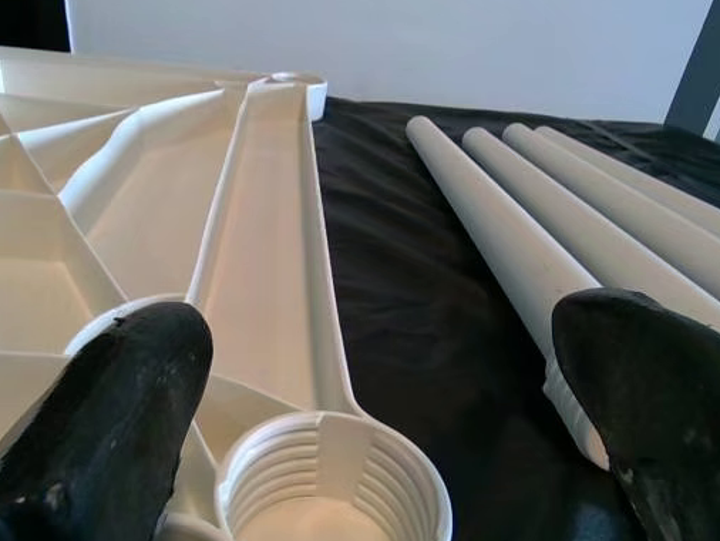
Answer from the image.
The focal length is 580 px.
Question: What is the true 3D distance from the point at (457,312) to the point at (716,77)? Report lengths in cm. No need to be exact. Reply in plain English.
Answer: The Euclidean distance from the point at (457,312) to the point at (716,77) measures 74 centimetres.

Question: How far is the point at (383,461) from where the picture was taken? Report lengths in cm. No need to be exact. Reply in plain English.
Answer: The point at (383,461) has a depth from the camera of 13 centimetres.

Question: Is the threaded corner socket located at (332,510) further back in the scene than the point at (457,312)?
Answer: nope

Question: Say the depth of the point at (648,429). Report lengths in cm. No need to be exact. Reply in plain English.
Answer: The range from the camera to the point at (648,429) is 8 centimetres.

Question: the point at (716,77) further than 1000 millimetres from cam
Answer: nope

